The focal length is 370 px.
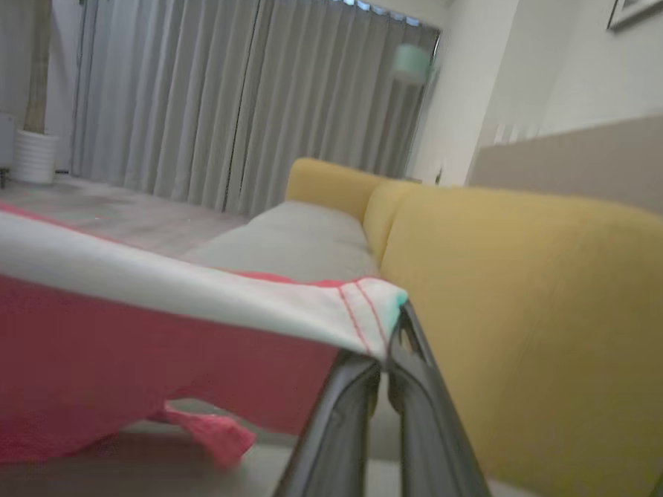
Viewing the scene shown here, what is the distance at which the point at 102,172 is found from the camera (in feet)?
11.68

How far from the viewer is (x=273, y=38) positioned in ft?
11.03

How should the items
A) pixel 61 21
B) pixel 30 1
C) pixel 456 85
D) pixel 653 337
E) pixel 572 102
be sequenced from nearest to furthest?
pixel 653 337 → pixel 572 102 → pixel 456 85 → pixel 30 1 → pixel 61 21

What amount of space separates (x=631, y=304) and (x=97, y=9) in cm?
426.6

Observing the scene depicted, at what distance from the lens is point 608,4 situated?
1317mm

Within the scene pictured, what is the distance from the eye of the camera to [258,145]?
3.51 metres

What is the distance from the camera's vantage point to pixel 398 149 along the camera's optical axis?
350.1 cm

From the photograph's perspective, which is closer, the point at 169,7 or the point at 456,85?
the point at 456,85

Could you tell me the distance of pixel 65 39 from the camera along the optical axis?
10.648 feet

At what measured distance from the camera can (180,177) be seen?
11.702ft

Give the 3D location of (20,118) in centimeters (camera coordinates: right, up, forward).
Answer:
(-221.4, 92.4, 290.7)

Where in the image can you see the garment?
[91, 346]

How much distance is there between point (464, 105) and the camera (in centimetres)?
195.5

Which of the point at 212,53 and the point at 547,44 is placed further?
the point at 212,53

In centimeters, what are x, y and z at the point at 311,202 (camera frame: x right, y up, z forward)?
(-13.7, 33.2, 275.3)

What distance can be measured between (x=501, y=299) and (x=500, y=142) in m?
1.31

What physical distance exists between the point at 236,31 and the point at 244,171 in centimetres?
115.6
